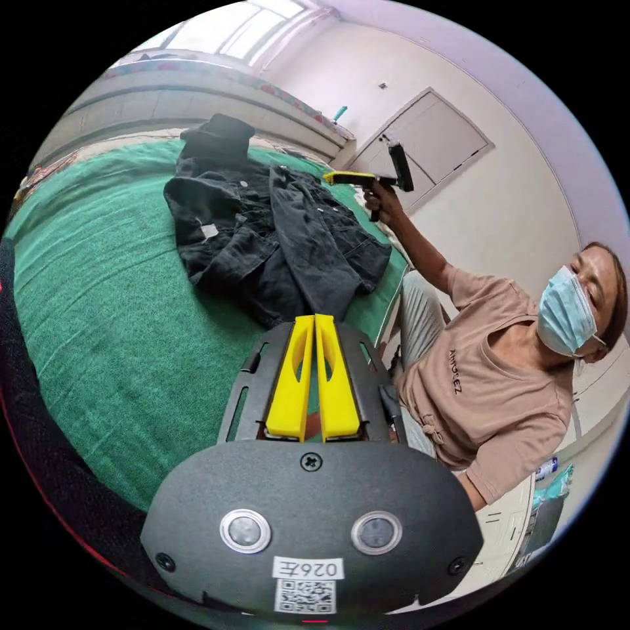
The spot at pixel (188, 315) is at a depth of 7.1 in.
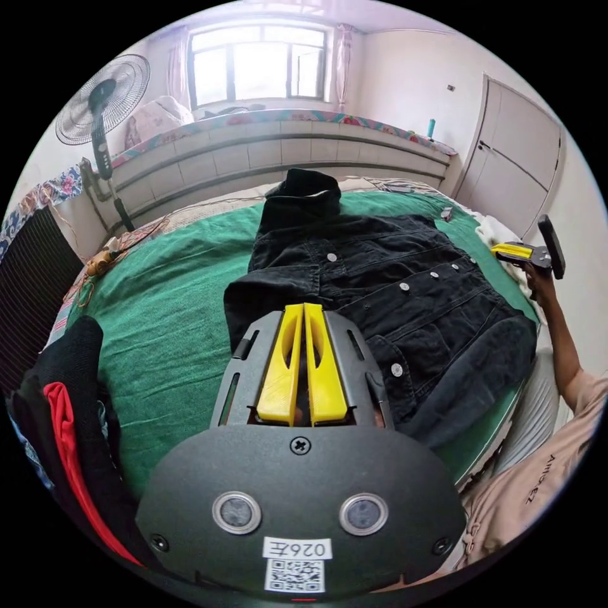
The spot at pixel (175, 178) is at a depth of 29.7 in.
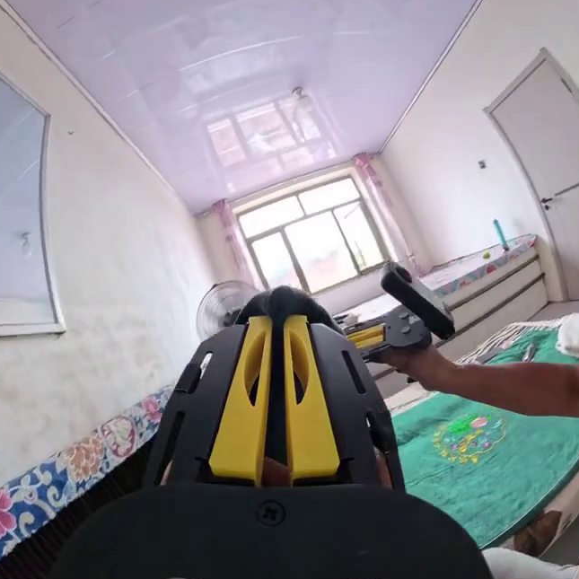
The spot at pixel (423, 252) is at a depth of 149.4 in.
